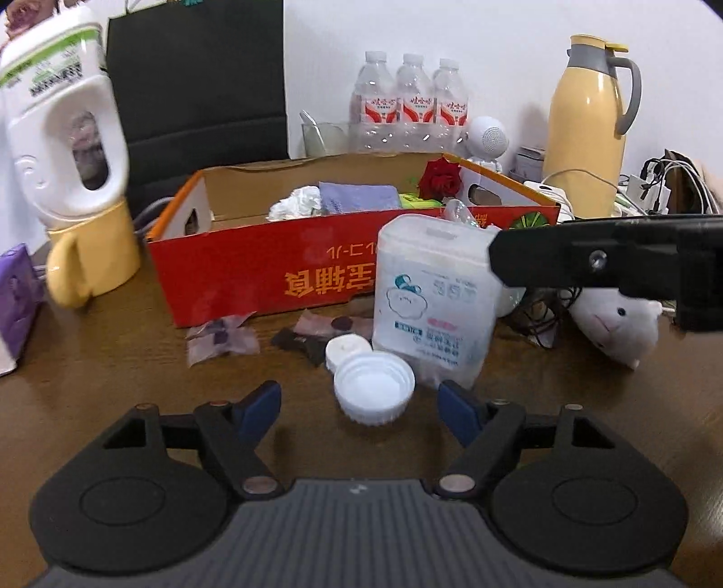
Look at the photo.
* **required jaw opening for the white bottle cap at (375,382) (centimeters):** 3.8
* **the red cardboard box at (217,253) to the plush toy at (621,325) dist (centimeters):** 25.9
* **nearer the camera, the small round lid at (410,58) or the plush toy at (621,325):** plush toy
* **est. distance the small round lid at (410,58) to the yellow mug at (94,256) (centimeters):** 50.2
